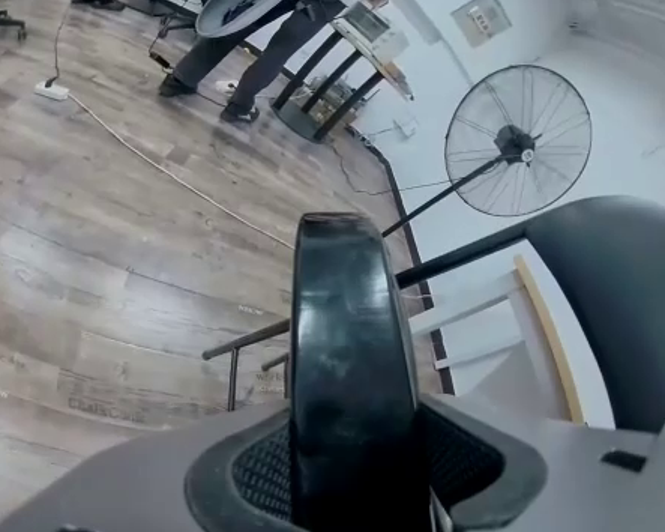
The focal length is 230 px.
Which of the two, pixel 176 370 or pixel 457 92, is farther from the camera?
pixel 457 92

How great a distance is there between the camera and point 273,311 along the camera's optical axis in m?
0.83

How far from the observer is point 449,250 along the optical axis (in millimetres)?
1715

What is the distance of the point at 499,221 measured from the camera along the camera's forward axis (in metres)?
1.43

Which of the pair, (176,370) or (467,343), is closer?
(176,370)

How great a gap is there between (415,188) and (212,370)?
2.38m

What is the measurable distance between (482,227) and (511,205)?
53.9 centimetres

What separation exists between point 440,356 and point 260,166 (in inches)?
66.42

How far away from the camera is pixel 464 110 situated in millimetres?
778

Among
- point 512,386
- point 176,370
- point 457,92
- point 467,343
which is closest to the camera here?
point 176,370

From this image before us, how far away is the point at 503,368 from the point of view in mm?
1066

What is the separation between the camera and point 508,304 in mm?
1187

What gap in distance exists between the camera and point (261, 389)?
2.139ft

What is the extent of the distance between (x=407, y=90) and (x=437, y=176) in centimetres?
91.5

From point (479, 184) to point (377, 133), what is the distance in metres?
1.98

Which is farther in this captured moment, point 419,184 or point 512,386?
point 419,184

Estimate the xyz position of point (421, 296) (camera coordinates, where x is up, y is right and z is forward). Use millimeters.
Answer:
(-243, 714, 1728)

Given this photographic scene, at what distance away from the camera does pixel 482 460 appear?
0.05 meters

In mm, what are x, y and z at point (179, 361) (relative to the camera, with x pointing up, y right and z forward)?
(-250, -432, 546)

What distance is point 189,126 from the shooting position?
0.97 metres

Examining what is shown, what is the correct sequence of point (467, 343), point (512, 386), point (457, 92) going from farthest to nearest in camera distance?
point (457, 92), point (467, 343), point (512, 386)

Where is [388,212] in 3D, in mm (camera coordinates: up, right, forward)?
(523, 525, 2130)

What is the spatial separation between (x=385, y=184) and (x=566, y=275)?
2.59 metres
